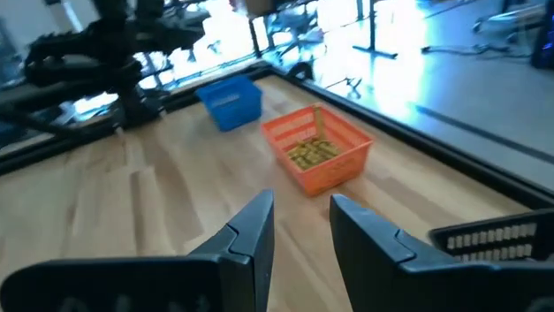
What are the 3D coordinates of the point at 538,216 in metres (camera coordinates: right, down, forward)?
(0.222, 0.051, 0.238)

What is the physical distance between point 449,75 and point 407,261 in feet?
9.804

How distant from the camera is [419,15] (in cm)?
404.2

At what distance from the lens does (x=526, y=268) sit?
3.6cm

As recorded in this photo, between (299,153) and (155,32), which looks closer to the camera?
(299,153)

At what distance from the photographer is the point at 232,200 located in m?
0.414

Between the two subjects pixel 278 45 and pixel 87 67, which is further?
pixel 278 45

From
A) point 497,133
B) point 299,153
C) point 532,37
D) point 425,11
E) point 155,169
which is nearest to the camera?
point 299,153

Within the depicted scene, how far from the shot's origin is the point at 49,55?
64.0 cm

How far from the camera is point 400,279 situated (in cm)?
5.8

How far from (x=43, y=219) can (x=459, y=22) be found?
4.422m

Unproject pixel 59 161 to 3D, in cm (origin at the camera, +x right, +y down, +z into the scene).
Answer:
(-47.9, 1.2, 63.1)

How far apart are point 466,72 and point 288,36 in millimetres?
1998

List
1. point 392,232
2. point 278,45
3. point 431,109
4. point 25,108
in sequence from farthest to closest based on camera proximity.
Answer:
point 278,45 → point 431,109 → point 25,108 → point 392,232

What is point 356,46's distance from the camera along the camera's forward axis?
3.526 metres

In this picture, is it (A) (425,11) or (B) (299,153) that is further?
(A) (425,11)

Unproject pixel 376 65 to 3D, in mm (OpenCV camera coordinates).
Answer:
(1061, -957, 3016)

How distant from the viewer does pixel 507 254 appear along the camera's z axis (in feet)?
0.812

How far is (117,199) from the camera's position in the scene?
47.0 centimetres

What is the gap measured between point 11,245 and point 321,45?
11.750 feet

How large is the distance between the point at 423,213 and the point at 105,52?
2.163ft

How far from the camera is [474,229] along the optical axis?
0.790 feet

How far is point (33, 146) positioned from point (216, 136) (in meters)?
0.463
